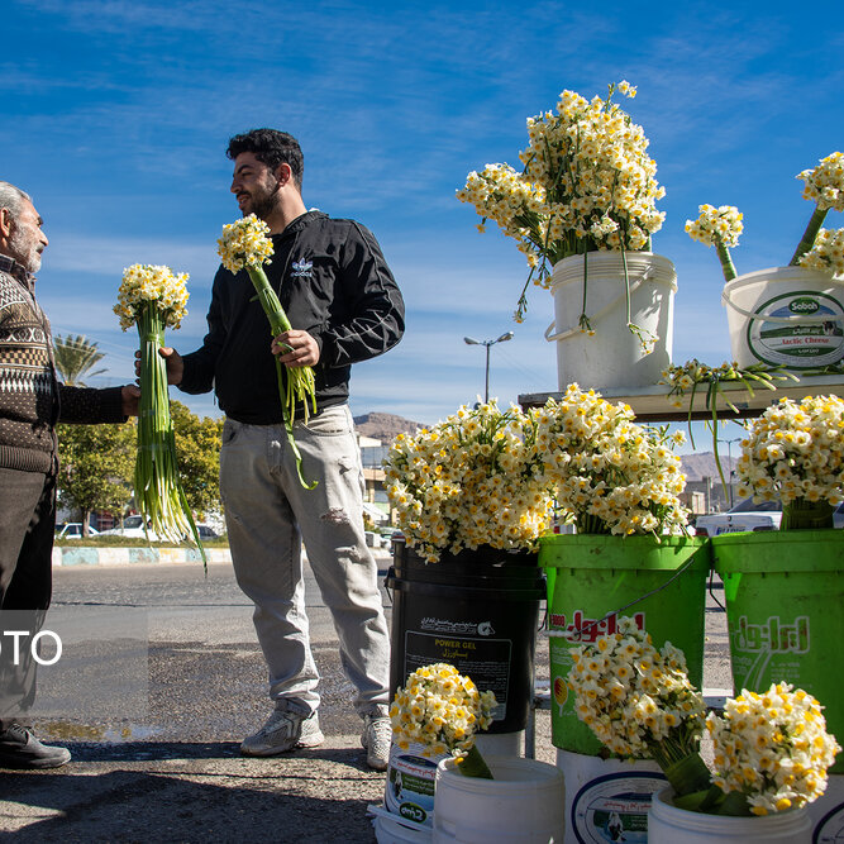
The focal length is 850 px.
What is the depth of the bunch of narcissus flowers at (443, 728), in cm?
189.6
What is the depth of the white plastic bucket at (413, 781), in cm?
217.8
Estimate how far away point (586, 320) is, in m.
2.631
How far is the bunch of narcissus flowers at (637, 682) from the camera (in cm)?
176.3
